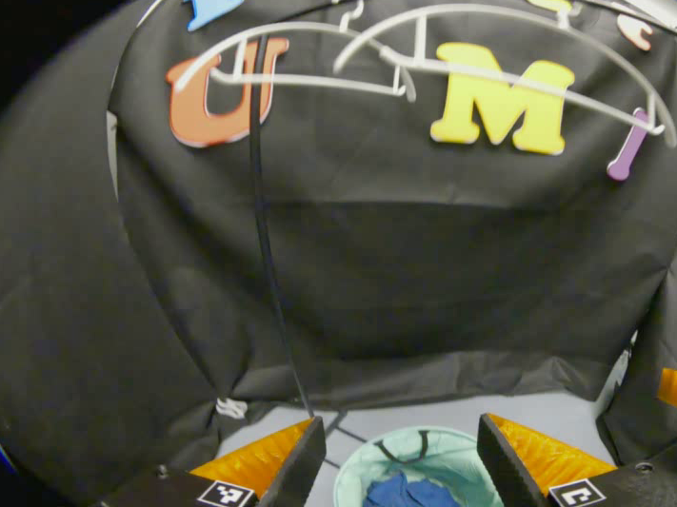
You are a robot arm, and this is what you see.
Q1. What's the camera's distance to pixel [459, 179]?
A1. 60.5 centimeters.

Q2. What's the camera's distance to pixel [629, 287]?
A2. 60.1 centimeters.

Q3. What's the camera's distance to pixel [390, 386]?
A3. 97.2 centimeters.

Q4. What's the camera's distance to pixel [301, 69]?
A4. 53.0 centimeters.

Q5. What's the camera's distance to pixel [570, 489]?
A5. 4.2 centimeters.

Q6. What's the camera's distance to pixel [532, 414]?
A6. 80.6 centimeters.

Q7. Find the distance between pixel [471, 162] and the camera.
A7. 58.6 centimeters.

